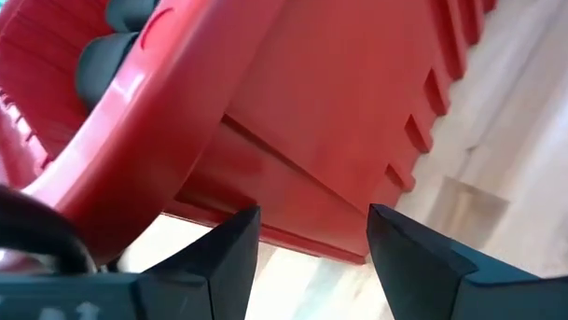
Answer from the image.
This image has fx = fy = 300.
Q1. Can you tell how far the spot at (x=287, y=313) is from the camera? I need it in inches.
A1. It's 9.4 in away.

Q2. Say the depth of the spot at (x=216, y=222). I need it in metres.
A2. Roughly 0.104 m from the viewpoint.

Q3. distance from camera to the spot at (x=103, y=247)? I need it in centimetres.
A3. Somewhere near 7.3 cm.

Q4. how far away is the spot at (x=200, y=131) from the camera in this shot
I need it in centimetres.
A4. I'd estimate 7.7 cm.

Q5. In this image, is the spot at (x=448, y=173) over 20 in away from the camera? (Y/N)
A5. N

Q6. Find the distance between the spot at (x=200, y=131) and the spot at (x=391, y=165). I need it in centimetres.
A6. Somewhere around 13.6 cm.

